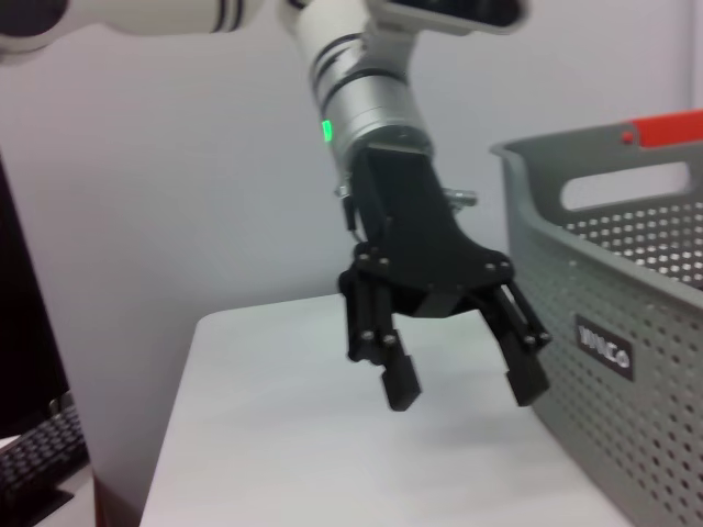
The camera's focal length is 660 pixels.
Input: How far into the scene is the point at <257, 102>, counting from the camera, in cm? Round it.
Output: 72 cm.
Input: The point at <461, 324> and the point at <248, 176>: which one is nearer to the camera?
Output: The point at <461, 324>.
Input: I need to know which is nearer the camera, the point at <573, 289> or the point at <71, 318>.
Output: The point at <573, 289>.
